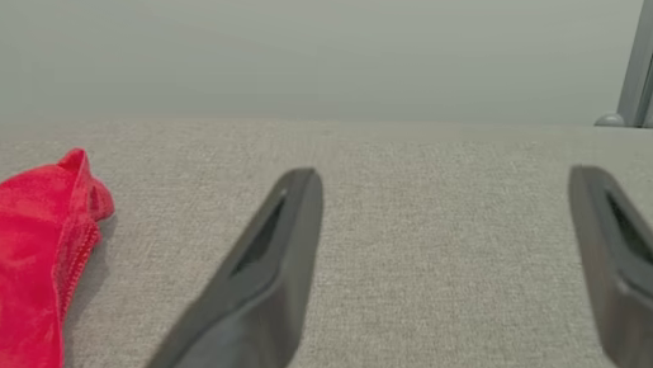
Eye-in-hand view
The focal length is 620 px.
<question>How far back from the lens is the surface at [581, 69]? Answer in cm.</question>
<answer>70.9 centimetres.</answer>
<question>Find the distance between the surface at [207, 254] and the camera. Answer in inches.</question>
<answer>12.9 inches.</answer>
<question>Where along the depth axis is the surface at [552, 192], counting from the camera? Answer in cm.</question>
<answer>36.5 centimetres.</answer>
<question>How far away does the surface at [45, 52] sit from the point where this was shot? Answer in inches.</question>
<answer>29.6 inches.</answer>
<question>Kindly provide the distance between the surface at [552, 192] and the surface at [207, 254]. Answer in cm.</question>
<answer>19.9 centimetres.</answer>
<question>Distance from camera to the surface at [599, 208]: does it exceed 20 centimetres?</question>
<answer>No.</answer>
